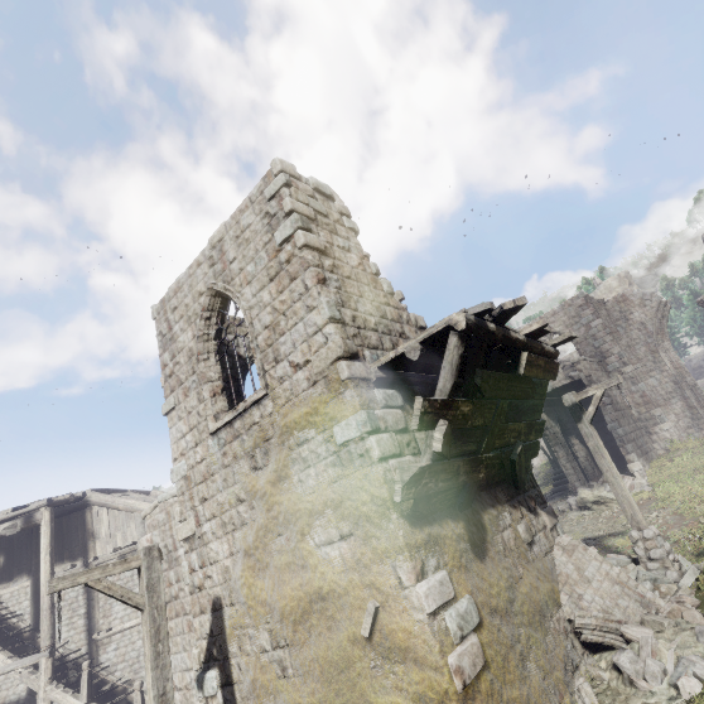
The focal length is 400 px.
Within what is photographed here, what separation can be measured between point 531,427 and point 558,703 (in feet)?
15.9

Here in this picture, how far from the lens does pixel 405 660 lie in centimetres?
540

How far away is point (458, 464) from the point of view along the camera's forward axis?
661cm

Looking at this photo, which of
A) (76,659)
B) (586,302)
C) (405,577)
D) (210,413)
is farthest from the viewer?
(586,302)

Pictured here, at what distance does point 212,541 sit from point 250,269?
227 inches

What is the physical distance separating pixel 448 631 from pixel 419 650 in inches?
17.6

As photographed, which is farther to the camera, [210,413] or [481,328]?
[210,413]

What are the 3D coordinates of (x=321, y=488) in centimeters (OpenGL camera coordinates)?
(-50, -225, -673)

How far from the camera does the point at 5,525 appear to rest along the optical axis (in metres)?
17.7

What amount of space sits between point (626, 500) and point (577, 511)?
34.3 ft

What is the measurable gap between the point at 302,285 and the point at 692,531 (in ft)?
41.8

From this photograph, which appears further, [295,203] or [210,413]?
[210,413]

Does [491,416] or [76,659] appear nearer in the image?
[491,416]

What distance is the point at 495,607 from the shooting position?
633cm

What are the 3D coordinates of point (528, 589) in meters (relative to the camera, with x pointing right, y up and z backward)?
(3.18, -4.29, -7.24)

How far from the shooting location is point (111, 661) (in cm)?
1714

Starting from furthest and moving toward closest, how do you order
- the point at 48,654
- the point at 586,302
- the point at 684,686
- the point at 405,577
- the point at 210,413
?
the point at 586,302 > the point at 48,654 > the point at 210,413 > the point at 684,686 > the point at 405,577

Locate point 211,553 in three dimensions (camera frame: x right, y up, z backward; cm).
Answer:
(-290, -416, -863)

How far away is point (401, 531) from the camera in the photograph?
18.8 feet

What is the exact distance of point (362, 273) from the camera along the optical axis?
8840 millimetres

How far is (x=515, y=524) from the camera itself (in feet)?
26.7

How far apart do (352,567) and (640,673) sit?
5210mm

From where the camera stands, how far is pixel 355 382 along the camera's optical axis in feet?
21.8
